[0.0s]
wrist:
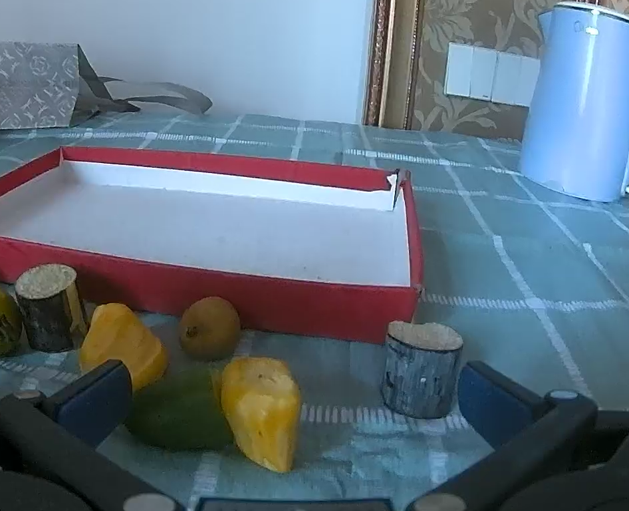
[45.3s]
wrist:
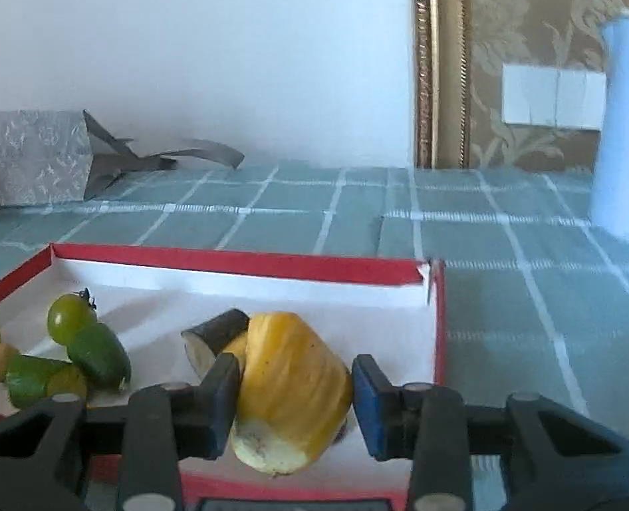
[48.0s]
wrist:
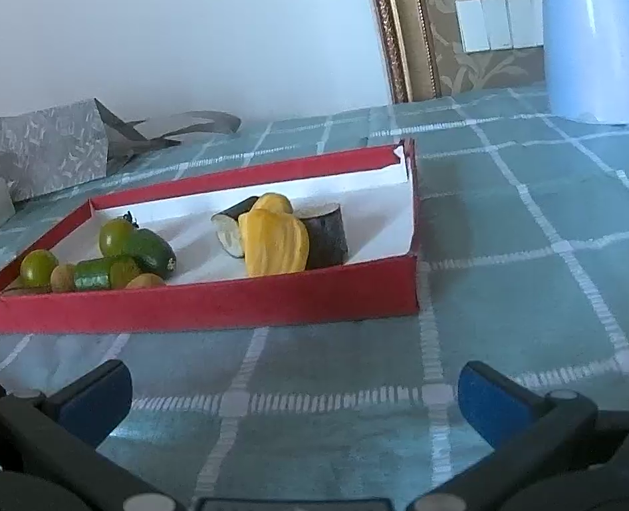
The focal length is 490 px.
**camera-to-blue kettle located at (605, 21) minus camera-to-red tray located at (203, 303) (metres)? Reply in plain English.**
Roughly 0.171 m.

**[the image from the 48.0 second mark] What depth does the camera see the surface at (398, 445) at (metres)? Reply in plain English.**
I'd estimate 0.180 m.

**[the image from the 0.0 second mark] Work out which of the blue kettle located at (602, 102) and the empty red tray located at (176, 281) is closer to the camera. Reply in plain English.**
Should be the empty red tray.

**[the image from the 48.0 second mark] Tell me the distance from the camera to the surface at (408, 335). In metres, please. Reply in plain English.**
0.241 m, roughly.

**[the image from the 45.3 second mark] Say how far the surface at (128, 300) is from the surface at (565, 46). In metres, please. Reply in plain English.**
Somewhere around 0.676 m.

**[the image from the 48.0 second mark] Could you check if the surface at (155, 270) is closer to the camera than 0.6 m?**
Yes.

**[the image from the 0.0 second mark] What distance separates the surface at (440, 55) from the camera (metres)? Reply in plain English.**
0.765 m or so.

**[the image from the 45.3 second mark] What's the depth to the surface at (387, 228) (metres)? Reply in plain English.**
About 0.477 m from the camera.

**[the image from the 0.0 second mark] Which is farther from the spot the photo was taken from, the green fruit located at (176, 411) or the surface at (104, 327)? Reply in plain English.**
The surface at (104, 327), by depth.

